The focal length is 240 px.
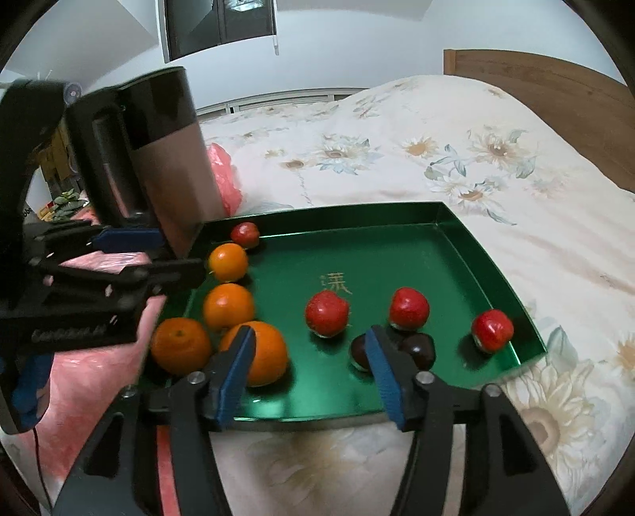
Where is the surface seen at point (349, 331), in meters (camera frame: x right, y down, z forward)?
(0.030, 0.051, 0.184)

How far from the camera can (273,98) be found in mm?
1575

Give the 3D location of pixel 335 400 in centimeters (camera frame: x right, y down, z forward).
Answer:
(1.6, 9.0, 14.4)

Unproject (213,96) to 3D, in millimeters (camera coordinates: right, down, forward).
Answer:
(-781, -1362, 1496)

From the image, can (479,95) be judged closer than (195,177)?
No

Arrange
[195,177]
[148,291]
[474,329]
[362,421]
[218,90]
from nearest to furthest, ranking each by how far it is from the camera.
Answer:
[148,291] < [362,421] < [474,329] < [195,177] < [218,90]

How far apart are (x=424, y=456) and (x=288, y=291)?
18.9 cm

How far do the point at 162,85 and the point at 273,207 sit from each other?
8.67 inches

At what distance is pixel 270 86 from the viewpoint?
150.1cm

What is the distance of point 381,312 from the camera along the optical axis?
0.640 ft

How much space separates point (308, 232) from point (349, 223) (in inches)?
1.93

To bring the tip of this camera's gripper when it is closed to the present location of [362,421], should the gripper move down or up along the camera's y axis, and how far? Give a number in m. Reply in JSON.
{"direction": "down", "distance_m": 0.055}

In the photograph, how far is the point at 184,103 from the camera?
19.4cm

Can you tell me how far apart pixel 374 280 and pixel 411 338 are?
0.08 meters

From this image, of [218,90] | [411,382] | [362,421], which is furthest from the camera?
[218,90]

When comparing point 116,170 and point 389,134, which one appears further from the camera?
point 389,134

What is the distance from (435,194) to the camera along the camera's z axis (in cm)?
32.9

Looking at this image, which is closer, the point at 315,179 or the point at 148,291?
the point at 148,291

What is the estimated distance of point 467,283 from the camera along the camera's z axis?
208mm

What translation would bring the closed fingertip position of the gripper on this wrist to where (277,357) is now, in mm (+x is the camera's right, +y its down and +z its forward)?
(-21, 19, 11)

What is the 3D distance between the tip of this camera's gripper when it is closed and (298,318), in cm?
6.9

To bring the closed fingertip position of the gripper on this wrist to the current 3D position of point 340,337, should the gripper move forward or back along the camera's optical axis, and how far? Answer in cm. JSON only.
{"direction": "forward", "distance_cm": 5.2}

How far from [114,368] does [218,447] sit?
0.12 metres

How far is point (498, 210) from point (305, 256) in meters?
0.30

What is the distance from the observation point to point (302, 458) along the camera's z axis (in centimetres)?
11.3

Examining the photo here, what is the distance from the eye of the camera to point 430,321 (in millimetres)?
183

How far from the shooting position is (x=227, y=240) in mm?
288
